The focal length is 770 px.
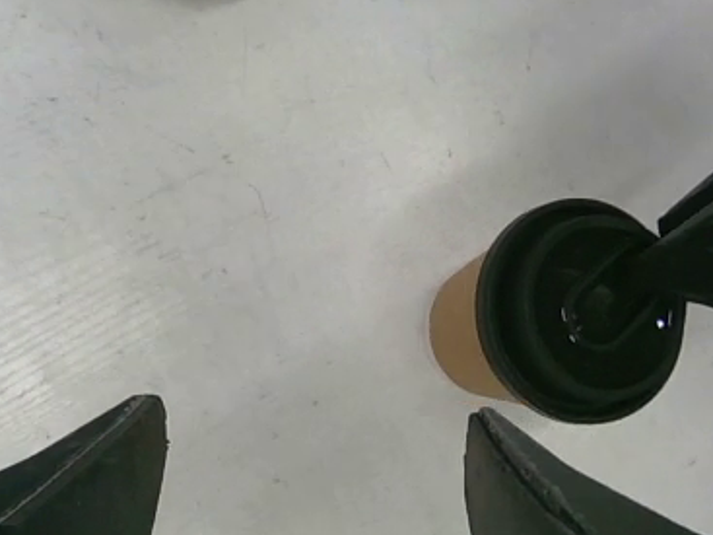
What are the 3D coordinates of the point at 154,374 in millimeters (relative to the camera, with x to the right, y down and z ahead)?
(-90, 48, 335)

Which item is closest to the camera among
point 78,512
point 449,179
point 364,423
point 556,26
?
point 78,512

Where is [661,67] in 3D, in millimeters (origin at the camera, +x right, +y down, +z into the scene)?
(175, -114, 452)

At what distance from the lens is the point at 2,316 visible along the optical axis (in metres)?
0.32

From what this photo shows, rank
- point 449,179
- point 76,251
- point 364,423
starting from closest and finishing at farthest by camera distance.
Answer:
1. point 76,251
2. point 364,423
3. point 449,179

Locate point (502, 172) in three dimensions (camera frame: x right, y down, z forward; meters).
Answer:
(0.076, -0.049, 0.408)

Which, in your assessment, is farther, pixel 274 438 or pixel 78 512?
pixel 274 438

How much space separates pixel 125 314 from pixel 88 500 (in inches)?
9.52

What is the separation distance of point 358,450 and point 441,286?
0.09 m

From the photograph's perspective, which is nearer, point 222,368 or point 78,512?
point 78,512

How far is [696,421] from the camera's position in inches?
16.54

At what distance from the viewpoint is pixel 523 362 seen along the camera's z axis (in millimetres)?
285

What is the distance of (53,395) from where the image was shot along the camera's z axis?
321 millimetres

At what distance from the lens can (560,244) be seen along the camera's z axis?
0.942 feet

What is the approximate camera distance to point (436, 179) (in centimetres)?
39.5

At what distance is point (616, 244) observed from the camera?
29.1 cm

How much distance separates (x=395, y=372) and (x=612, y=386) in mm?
115

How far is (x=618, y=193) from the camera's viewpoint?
0.43 metres

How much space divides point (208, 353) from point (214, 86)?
126 millimetres

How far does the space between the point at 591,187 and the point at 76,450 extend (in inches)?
14.30

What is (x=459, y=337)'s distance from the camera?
1.110 ft

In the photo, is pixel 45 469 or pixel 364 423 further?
pixel 364 423

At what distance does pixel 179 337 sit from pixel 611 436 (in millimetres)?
230
